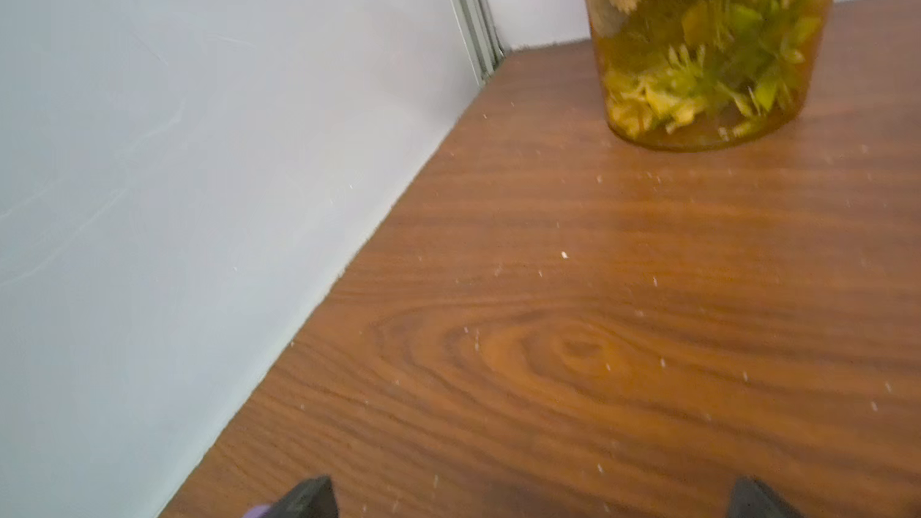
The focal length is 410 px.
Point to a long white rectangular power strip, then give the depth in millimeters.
The camera can't see the long white rectangular power strip from here.
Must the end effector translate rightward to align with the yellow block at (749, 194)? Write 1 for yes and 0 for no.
I'd need a view that shows the yellow block, and this one doesn't.
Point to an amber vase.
(706, 15)
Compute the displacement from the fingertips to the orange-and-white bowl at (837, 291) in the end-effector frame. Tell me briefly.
I can't see the orange-and-white bowl here.
